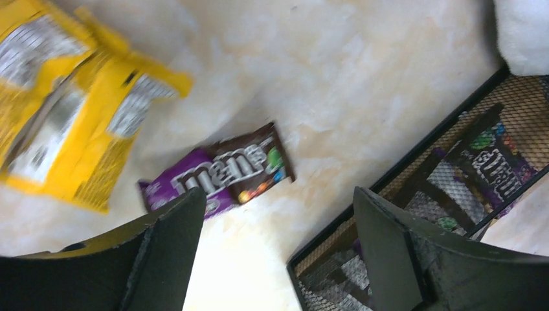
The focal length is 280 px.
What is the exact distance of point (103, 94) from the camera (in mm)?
148

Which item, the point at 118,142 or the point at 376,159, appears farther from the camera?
the point at 376,159

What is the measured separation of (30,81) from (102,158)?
0.051m

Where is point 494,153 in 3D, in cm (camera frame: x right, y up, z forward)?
(18.8, 0.2, 24.1)

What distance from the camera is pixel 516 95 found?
0.227 m

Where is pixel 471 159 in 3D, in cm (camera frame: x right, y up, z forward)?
(16.7, -0.4, 24.0)

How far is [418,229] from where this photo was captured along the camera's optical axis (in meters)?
0.087

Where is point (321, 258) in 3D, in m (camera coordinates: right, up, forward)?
(0.040, -0.096, 0.261)

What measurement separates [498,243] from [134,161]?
0.445 metres

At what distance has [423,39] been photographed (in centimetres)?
22.1

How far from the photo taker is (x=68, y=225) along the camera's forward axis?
0.205 meters

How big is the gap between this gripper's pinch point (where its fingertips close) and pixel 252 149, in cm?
6.0

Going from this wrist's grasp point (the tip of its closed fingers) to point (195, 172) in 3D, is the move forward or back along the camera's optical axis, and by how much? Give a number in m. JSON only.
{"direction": "forward", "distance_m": 0.049}

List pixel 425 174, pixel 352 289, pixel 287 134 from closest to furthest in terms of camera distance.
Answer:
pixel 287 134
pixel 425 174
pixel 352 289

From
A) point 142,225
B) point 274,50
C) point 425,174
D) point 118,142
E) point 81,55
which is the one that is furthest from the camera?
point 425,174

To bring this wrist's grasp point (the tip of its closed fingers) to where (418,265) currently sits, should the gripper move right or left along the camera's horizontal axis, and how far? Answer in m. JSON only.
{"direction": "right", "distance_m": 0.039}

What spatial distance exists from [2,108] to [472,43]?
0.324 meters

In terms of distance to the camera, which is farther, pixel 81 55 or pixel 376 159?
pixel 376 159

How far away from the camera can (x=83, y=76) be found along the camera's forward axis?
0.146 meters

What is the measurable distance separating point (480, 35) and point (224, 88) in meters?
0.216

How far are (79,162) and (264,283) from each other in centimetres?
19.9

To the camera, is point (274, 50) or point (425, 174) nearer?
point (274, 50)

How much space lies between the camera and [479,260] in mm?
54

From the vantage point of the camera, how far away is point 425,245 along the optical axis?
7.5 centimetres

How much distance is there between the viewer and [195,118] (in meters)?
0.200

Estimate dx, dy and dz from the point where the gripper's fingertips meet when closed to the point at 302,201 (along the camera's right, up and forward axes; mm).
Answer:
(21, -22, 104)

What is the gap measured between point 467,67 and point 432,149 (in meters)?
0.077
